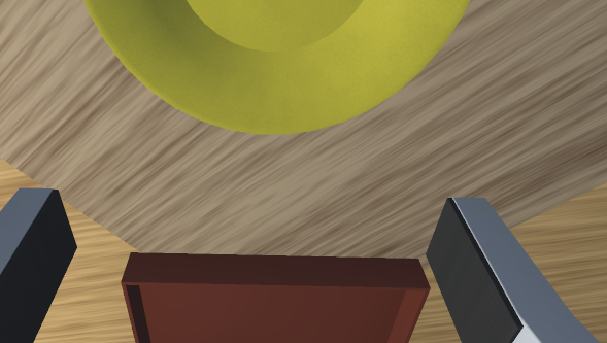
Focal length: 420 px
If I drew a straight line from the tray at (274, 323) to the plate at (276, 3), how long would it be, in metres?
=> About 0.224 metres.
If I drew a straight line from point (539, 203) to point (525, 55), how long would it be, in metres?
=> About 0.097 metres.
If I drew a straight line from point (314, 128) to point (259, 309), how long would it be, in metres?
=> About 0.161 metres.
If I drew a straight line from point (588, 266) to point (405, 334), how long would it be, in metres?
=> About 0.125 metres.
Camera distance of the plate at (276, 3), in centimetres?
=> About 17.0 centimetres.
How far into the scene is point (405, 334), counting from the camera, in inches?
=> About 11.5 inches.
